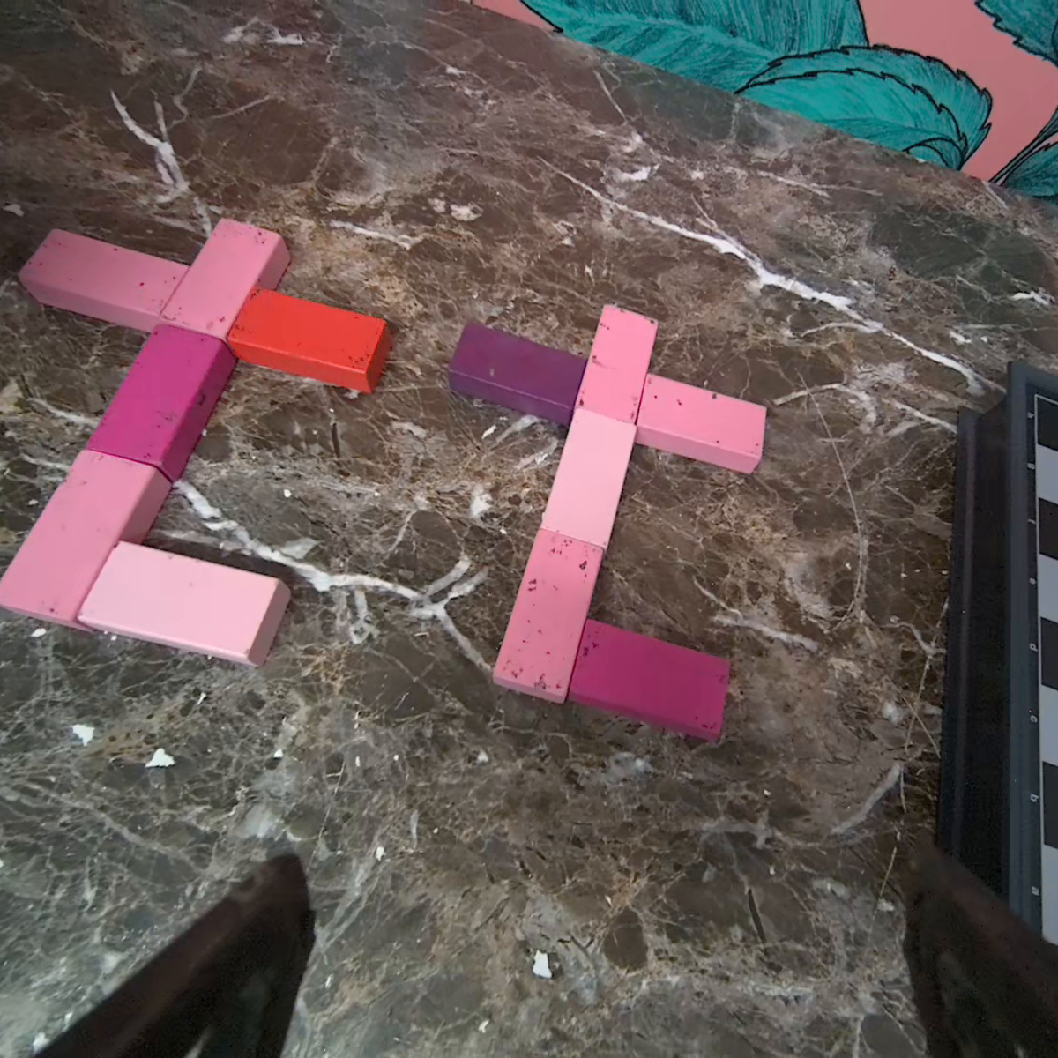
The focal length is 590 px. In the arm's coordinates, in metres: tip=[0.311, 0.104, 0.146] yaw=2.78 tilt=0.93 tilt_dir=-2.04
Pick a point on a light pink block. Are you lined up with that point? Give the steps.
Light pink block: pixel (161, 597)
Where the gripper would land, going straight down: (553, 866)
Offset right in the picture ≈ -0.147 m
Offset up in the picture ≈ 0.080 m
Picture right, in the arm's axes = (cos(yaw), sin(yaw)) = (cos(2.78), sin(2.78)) = (-0.935, 0.354)
Picture up, in the arm's axes = (-sin(yaw), cos(yaw)) = (-0.354, -0.935)
Move = offset right × picture right + offset up × picture up = -0.147 × (-0.935, 0.354) + 0.080 × (-0.354, -0.935) = (0.109, -0.127) m
Goal = tip + move = (0.311, 0.104) + (0.109, -0.127) = (0.420, -0.023) m
Length of the move = √(0.109² + (-0.127)²) = 0.167 m
Lined up (within 0.02 m)? 0.167 ≥ 0.02, so no
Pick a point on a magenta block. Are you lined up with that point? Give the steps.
Magenta block: pixel (155, 420)
Where the gripper would land, going straight down: (553, 866)
Offset right in the picture ≈ -0.168 m
Offset up in the picture ≈ 0.148 m
Picture right, in the arm's axes = (cos(yaw), sin(yaw)) = (cos(2.78), sin(2.78)) = (-0.935, 0.354)
Picture up, in the arm's axes = (-sin(yaw), cos(yaw)) = (-0.354, -0.935)
Move = offset right × picture right + offset up × picture up = -0.168 × (-0.935, 0.354) + 0.148 × (-0.354, -0.935) = (0.105, -0.198) m
Goal = tip + move = (0.311, 0.104) + (0.105, -0.198) = (0.416, -0.094) m
Length of the move = √(0.105² + (-0.198)²) = 0.224 m
Lined up (within 0.02 m)? 0.224 ≥ 0.02, so no
